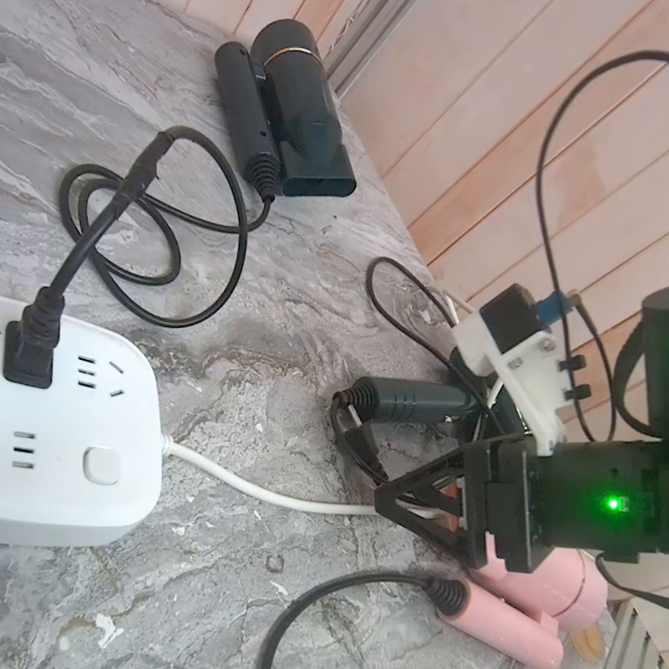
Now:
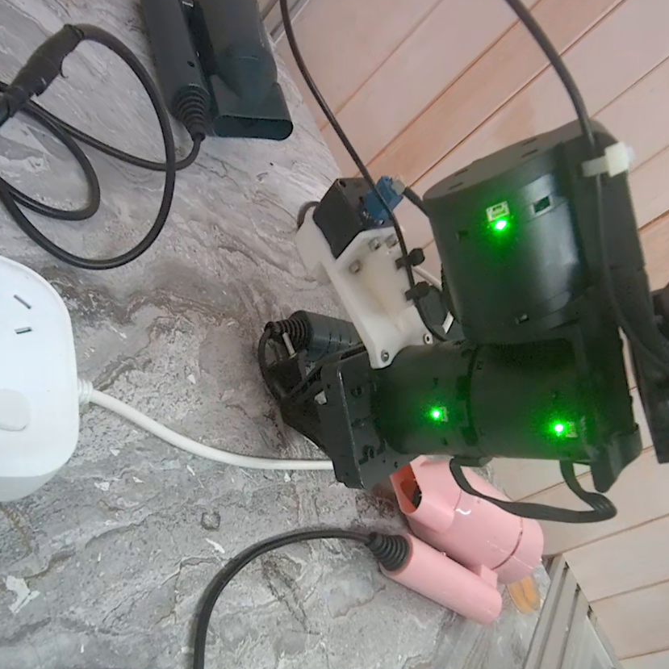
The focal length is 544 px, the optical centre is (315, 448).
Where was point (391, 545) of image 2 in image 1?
[449, 589]
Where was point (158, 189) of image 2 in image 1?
[231, 250]
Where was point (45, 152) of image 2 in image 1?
[134, 225]
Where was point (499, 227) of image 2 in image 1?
moved
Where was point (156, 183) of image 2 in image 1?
[229, 245]
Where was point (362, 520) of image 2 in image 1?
[420, 563]
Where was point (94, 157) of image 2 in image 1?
[176, 226]
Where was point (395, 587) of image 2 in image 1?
[453, 631]
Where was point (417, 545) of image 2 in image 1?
[475, 590]
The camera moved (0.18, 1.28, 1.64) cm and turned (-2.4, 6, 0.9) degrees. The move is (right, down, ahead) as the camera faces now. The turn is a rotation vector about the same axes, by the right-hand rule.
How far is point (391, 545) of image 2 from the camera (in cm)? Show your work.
Match in image 1: (449, 589)
Lens distortion: small, but non-square pixels can throw off triangulation
Depth by eye ≈ 37.4 cm
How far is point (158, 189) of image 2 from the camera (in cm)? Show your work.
Match in image 1: (231, 250)
Lens distortion: small, but non-square pixels can throw off triangulation
Depth by eye ≈ 37.1 cm
